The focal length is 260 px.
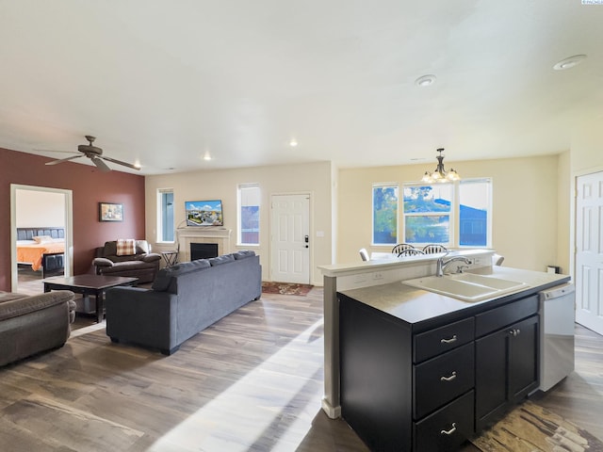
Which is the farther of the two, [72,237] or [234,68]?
[72,237]

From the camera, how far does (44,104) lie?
9.04ft

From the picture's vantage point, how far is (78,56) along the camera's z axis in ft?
6.45

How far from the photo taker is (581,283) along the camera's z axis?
11.0 ft

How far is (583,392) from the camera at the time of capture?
2.02 meters

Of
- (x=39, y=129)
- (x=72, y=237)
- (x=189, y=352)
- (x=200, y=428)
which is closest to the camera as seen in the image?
(x=200, y=428)

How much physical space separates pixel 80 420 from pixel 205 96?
283 cm

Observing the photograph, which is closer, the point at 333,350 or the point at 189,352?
the point at 333,350

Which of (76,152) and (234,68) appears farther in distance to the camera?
(76,152)

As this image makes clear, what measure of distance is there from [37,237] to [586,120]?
38.7 ft

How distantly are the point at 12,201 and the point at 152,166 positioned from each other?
233 centimetres

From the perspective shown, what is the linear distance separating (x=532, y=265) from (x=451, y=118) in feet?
13.0

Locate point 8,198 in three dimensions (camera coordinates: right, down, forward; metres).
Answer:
(-5.12, -0.49, 4.48)

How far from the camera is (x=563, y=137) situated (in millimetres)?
3865

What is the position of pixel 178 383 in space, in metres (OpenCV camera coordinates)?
(-1.03, 1.33, 2.16)

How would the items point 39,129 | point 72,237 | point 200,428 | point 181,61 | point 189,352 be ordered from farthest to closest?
point 72,237 → point 39,129 → point 189,352 → point 181,61 → point 200,428

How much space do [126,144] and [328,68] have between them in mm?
3754

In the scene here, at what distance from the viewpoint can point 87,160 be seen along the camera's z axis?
5277 millimetres

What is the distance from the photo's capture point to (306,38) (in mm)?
1750

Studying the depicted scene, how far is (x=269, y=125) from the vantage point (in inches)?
133

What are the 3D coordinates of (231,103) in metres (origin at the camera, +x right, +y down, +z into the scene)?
(-0.75, -1.32, 2.74)

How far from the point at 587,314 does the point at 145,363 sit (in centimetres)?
518

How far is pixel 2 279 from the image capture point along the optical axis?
4.38 metres
